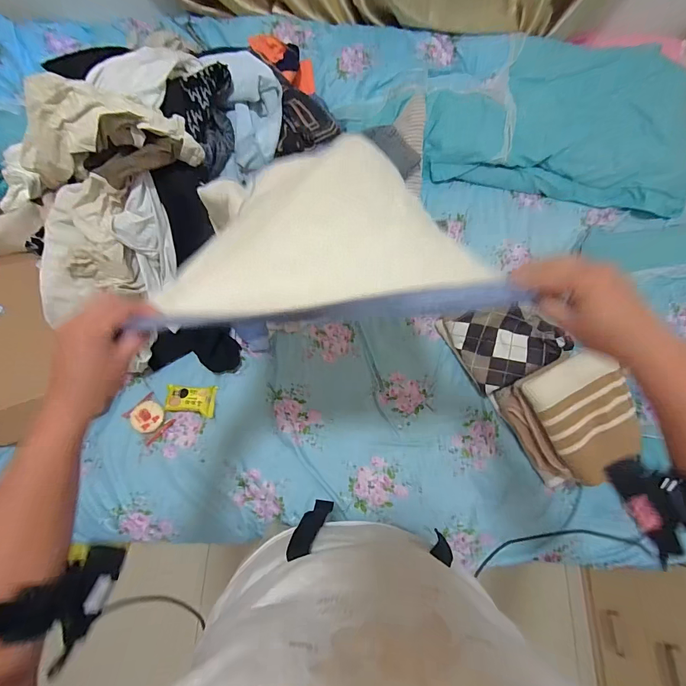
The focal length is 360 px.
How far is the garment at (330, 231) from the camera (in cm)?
46.6
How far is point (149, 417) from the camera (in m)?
0.849
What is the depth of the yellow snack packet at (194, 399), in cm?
85.9
